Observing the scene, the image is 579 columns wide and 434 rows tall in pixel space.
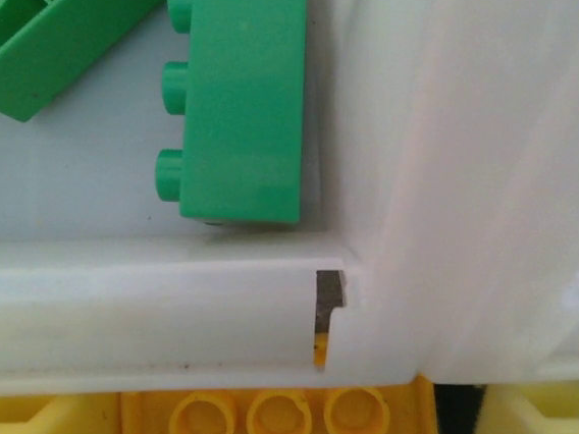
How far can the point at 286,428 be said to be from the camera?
3.01 inches

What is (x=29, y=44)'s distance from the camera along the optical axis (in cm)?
7.3

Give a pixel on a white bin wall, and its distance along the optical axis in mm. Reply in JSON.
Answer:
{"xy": [150, 305], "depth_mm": 52}

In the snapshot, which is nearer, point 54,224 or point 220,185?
point 220,185

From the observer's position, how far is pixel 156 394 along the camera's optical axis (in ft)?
0.25

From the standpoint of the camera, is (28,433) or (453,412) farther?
(453,412)

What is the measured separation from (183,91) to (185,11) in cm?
1.4

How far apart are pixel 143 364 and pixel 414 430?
55mm

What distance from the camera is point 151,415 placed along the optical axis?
79 millimetres

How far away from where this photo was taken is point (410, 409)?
77 millimetres

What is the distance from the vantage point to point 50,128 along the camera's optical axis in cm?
9.4

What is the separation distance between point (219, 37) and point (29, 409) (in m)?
0.07

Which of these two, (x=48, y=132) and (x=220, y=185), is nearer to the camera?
(x=220, y=185)

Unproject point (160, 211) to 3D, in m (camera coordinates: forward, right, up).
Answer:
(0.094, -0.030, 0.001)

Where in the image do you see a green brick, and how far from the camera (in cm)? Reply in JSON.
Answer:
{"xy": [242, 91], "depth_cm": 6.7}

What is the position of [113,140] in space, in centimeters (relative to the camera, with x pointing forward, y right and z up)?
(9.5, -4.2, 1.8)

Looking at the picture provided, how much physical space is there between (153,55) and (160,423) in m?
0.08

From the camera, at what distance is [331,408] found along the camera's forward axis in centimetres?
7.5

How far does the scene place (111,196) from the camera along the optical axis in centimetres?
9.4
